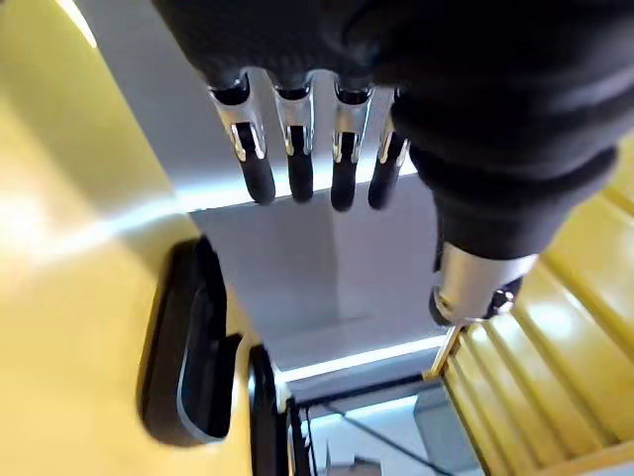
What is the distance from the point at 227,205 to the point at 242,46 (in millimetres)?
790

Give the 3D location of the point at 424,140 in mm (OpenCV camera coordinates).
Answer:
(24, -27, 74)

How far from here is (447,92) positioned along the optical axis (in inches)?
2.47

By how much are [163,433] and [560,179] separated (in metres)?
0.38

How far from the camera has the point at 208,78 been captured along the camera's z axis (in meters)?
0.09

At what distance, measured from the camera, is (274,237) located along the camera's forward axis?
0.91m

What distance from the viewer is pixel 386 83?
0.242 ft

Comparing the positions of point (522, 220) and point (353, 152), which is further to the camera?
point (353, 152)

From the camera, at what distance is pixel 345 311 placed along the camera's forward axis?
1.21 m

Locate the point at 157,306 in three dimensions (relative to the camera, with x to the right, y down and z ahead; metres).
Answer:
(-0.205, 0.065, 0.377)

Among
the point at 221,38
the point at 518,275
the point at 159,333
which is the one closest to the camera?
the point at 221,38

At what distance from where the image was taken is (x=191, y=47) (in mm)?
78

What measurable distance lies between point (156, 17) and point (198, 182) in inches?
12.99

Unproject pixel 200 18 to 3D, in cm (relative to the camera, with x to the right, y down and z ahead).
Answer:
(-2.9, -5.5, 7.2)

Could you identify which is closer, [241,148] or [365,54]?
[365,54]

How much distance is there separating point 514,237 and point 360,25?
0.09 metres

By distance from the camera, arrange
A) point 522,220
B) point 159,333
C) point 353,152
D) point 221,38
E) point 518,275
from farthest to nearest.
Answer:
point 159,333 > point 353,152 > point 518,275 > point 522,220 > point 221,38

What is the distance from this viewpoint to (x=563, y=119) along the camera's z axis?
65 millimetres

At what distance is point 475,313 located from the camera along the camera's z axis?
16.2 centimetres

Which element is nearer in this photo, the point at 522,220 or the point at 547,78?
the point at 547,78

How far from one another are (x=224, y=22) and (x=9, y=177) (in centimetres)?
23.6

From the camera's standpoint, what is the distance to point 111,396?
268 millimetres

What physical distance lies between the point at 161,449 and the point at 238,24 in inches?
15.63
